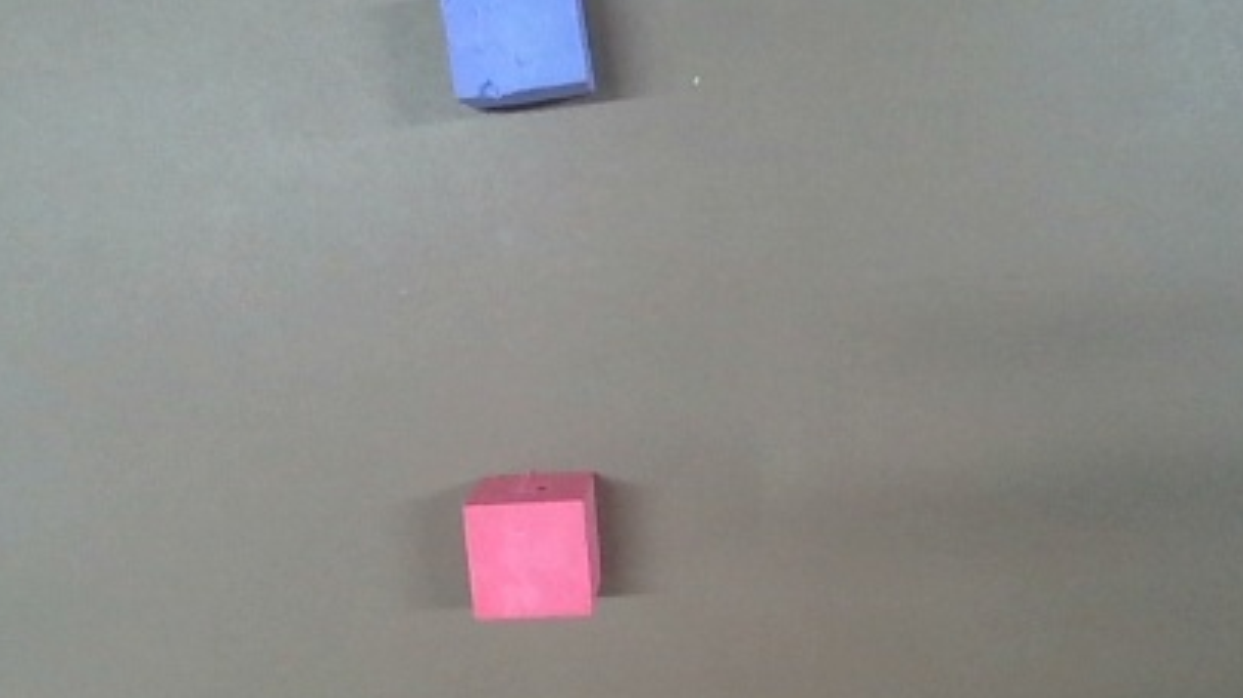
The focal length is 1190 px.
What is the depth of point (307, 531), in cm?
64.4
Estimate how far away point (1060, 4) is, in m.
0.571
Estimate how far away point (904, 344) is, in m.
0.609
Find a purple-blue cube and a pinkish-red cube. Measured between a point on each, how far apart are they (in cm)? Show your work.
Purple-blue cube: pixel (512, 32), depth ≈ 52.9 cm
Pinkish-red cube: pixel (534, 546), depth ≈ 57.5 cm
Offset across the image ≈ 23.3 cm
Depth offset = 57.5 − 52.9 = 4.6 cm
Total distance = √(offset across the image² + depth offset²) = √(23.3² + 4.6²) = 23.7 cm
